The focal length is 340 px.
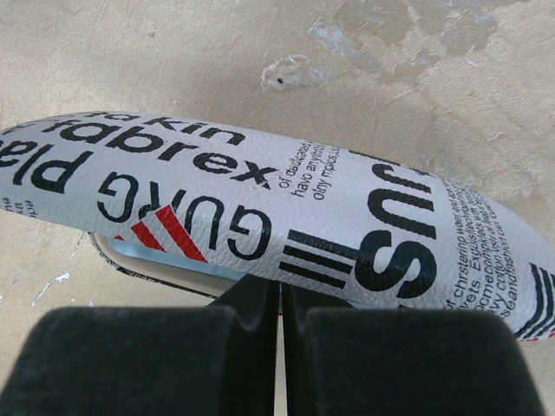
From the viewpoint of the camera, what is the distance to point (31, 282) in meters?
0.18

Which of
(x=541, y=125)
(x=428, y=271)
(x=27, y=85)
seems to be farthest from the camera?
(x=27, y=85)

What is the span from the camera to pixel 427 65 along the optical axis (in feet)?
0.44

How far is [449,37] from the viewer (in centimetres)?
13.1

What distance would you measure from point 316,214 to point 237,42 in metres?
0.10

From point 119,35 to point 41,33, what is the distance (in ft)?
0.12

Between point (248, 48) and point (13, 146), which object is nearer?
point (13, 146)

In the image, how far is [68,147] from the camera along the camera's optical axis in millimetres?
81

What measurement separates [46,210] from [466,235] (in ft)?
0.31

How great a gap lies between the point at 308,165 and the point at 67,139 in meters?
0.06

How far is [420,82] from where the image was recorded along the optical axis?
5.34 inches

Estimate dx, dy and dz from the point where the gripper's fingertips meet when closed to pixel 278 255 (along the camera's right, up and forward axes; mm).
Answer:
(0, 7, -79)

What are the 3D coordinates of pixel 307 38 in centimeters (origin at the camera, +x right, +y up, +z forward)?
(1.0, 7.1, 13.8)

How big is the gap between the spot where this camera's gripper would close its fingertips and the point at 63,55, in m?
0.13

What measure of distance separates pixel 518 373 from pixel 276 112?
0.13 metres

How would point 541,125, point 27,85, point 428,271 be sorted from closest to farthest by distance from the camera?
point 428,271 → point 541,125 → point 27,85

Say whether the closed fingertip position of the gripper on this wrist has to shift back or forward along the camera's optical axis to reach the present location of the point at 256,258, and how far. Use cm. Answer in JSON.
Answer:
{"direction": "back", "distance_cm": 7.8}

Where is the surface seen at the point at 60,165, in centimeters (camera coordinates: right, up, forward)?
(-5.1, 1.1, 7.7)

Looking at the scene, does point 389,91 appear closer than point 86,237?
Yes

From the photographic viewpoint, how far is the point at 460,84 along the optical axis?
134mm

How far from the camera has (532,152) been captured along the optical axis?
0.14m

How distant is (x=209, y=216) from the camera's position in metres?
0.07

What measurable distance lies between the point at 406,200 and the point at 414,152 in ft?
0.23

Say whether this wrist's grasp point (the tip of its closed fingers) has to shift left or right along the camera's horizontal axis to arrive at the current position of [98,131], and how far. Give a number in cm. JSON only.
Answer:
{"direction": "left", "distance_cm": 4.7}

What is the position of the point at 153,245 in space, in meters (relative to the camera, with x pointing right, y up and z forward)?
(-0.029, -0.007, 0.074)

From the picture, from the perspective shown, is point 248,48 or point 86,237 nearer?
point 248,48

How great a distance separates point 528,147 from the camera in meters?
0.13
